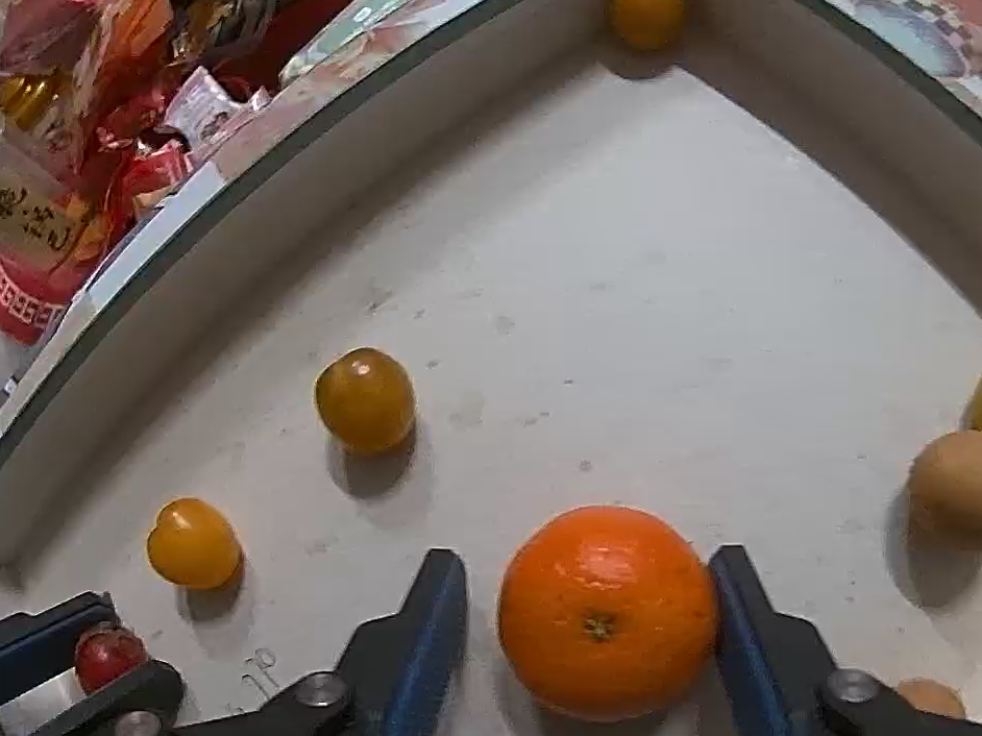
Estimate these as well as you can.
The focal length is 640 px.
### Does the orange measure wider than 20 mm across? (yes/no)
yes

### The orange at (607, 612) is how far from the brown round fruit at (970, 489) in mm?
Around 73 mm, point to point.

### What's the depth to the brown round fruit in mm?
Roughly 107 mm.

